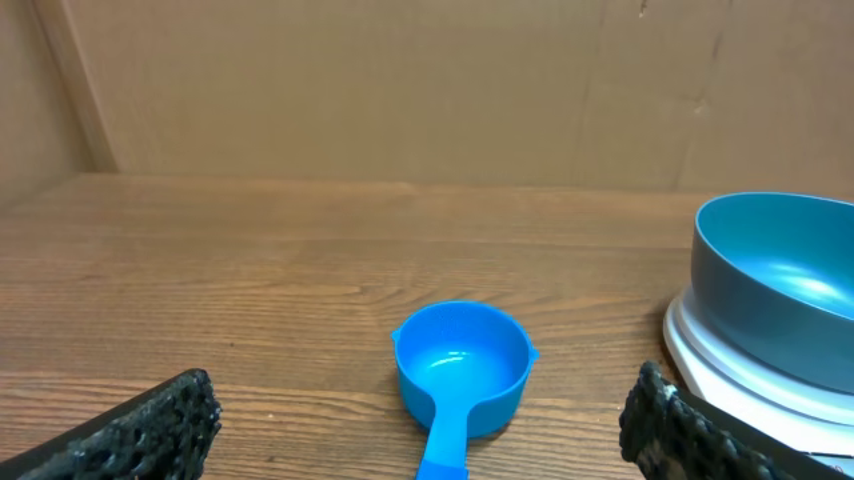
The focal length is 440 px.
Lining the jaws up with the white scale at (x=802, y=414) requires a translation of 8.8 inches right and 5.2 inches down.
In the photo, the blue bowl at (x=771, y=258) is found to the right of the gripper.
Depth-wise, along the approach, the white scale at (x=802, y=414) lies in front of the fingers by 4.5 inches.
Along the tool axis, the blue bowl at (x=771, y=258) sits beyond the tool tip by 9.3 inches.
